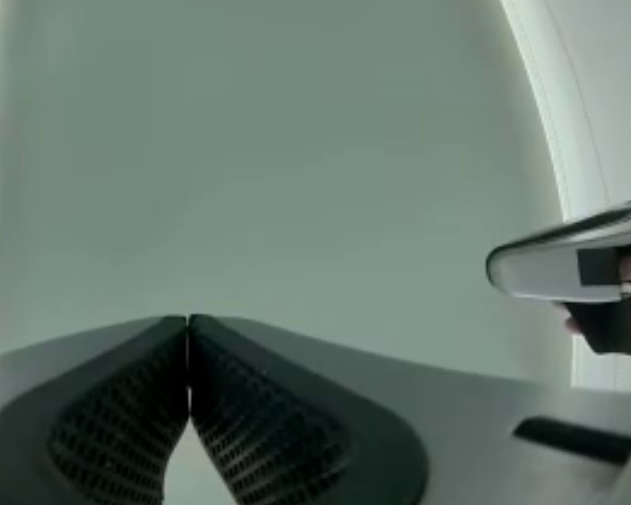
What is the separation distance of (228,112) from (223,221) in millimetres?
130

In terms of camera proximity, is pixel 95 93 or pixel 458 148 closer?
pixel 95 93

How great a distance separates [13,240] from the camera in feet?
1.178

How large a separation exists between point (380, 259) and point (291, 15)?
0.322 metres

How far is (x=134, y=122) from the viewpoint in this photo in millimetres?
379

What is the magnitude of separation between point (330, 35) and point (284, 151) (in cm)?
16.7

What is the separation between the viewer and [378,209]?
1.438 ft

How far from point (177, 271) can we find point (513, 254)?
322mm

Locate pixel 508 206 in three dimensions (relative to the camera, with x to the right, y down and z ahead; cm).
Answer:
(24.6, -4.7, 47.2)

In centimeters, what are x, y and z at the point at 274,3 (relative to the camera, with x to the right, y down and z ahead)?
(-3.5, -31.8, 40.3)

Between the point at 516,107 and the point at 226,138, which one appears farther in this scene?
the point at 516,107

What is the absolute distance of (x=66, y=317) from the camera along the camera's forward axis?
0.379m

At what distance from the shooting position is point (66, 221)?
1.217 feet

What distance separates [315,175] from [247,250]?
11.5cm

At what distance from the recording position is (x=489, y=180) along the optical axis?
46.5 cm

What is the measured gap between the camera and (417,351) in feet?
1.499

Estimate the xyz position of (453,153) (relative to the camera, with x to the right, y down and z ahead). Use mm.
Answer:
(173, -113, 454)

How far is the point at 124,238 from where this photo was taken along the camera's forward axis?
386 millimetres

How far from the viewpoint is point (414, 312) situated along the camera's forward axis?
1.486ft

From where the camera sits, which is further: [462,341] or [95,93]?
[462,341]

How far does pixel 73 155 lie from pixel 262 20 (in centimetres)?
30.3
